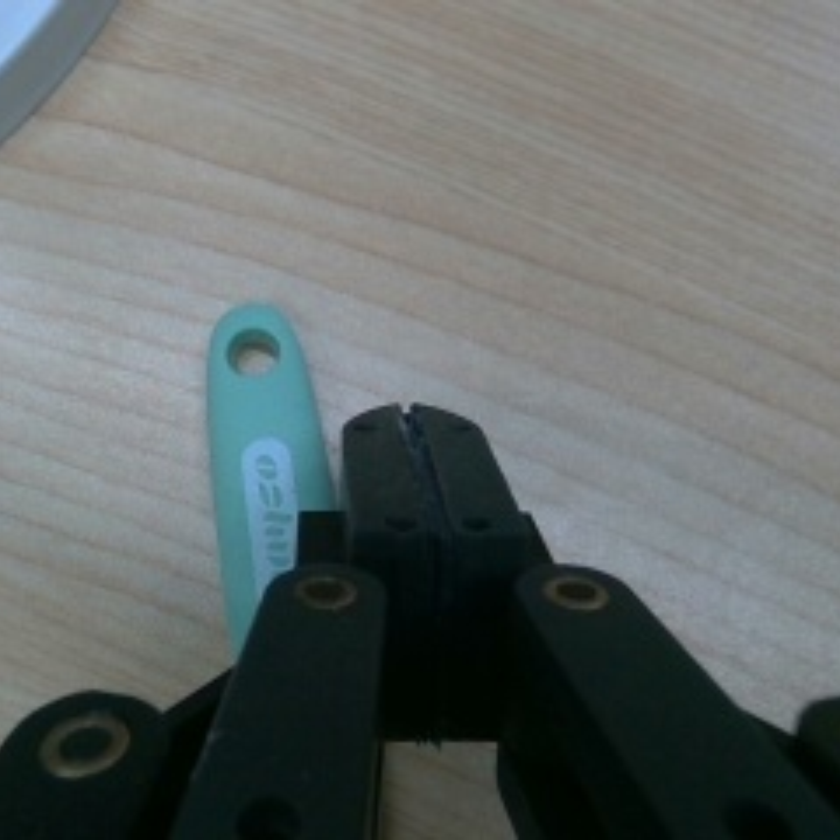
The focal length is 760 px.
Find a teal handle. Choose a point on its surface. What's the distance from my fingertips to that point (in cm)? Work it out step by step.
Where the fingertips would meet: pixel (402, 463), depth ≈ 11.2 cm
Teal handle: pixel (267, 453), depth ≈ 11.0 cm
Forward = object depth − fingertip depth = 11.0 − 11.2 = -0.2 cm
Right of the fingertips ≈ -2.0 cm
Down from the fingertips ≈ -0.2 cm
Straight-line distance = √(forward² + right² + down²) = √((-0.2)² + (-2.0)² + (-0.2)²) = 2.0 cm
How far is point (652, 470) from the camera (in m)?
0.117
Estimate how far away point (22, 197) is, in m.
0.129
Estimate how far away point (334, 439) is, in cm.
11.8
